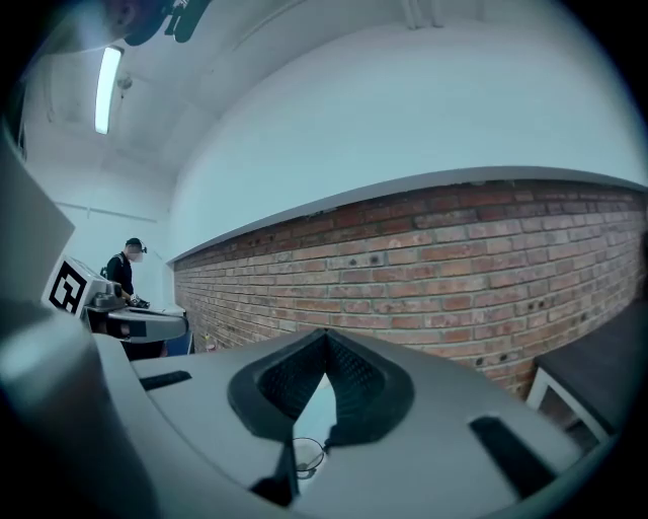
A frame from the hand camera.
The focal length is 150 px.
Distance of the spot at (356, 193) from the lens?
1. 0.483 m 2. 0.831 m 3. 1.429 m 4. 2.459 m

1.

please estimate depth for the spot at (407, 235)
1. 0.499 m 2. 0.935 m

1.

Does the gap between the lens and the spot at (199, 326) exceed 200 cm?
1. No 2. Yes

1.

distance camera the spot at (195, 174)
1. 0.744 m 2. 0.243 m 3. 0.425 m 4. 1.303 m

4.

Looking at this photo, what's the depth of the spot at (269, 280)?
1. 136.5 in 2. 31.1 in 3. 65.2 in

2.

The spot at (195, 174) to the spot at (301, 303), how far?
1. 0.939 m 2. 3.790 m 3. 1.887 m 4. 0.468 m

3.

